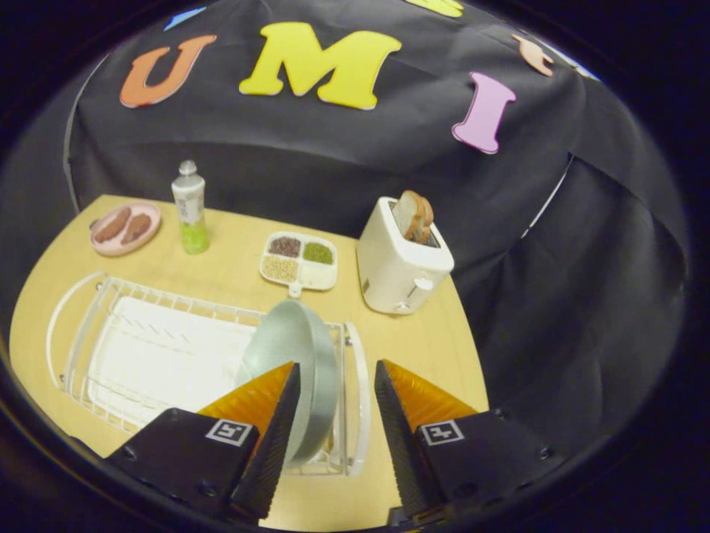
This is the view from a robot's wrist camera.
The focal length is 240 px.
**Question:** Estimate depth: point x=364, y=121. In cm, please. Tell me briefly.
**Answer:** In this image, the depth of point x=364, y=121 is roughly 49.8 centimetres.

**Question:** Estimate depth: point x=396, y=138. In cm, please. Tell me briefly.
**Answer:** In this image, the depth of point x=396, y=138 is roughly 53.3 centimetres.

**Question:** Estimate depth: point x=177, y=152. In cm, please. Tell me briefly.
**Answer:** In this image, the depth of point x=177, y=152 is roughly 46.2 centimetres.

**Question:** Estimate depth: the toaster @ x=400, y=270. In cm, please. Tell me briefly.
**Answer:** In this image, the depth of the toaster @ x=400, y=270 is roughly 40.6 centimetres.

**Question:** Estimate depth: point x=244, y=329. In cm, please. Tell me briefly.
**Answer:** In this image, the depth of point x=244, y=329 is roughly 34.6 centimetres.

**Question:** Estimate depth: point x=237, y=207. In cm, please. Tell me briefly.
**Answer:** In this image, the depth of point x=237, y=207 is roughly 64.2 centimetres.

